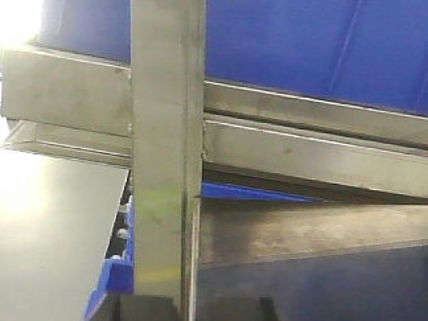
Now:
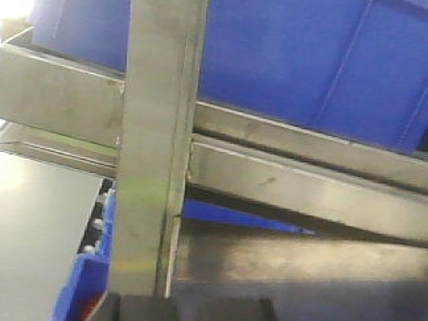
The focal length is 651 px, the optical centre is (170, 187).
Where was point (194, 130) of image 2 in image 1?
[206, 109]
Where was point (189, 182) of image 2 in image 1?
[205, 162]
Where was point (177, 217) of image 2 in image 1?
[197, 198]
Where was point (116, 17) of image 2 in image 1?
[119, 7]
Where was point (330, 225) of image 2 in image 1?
[353, 191]
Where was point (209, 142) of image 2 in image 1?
[221, 119]
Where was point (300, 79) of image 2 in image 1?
[308, 53]
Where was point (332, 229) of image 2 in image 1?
[355, 194]
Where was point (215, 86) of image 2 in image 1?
[225, 68]
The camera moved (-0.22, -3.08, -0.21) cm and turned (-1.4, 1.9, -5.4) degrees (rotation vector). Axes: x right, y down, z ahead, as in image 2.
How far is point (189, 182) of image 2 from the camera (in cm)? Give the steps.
Match in image 1: (205, 162)
Lens distortion: small
With the camera's turn undone = (205, 162) rotated by (1.4, -1.9, 5.4) degrees = (186, 149)
Disparity in y = 149 − 182 = -33 px
Pixels from centre = 149 − 187 = -38 px
Depth = (focal length × move down − pixels from centre × move ahead) / disparity = (651 × (-3.08) − (-38) × (-0.21)) / (-33) = (-2005.08 − 7.98) / (-33) = -2013.06 / (-33) = 61.0 cm
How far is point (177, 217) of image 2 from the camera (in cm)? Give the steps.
Match in image 1: (197, 198)
Lens distortion: small
With the camera's turn undone = (197, 198) rotated by (1.4, -1.9, 5.4) degrees = (175, 184)
Disparity in y = 184 − 217 = -33 px
Pixels from centre = 184 − 187 = -3 px
Depth = (focal length × move down − pixels from centre × move ahead) / disparity = (651 × (-3.08) − (-3) × (-0.21)) / (-33) = (-2005.08 − 0.63) / (-33) = -2005.71 / (-33) = 60.8 cm
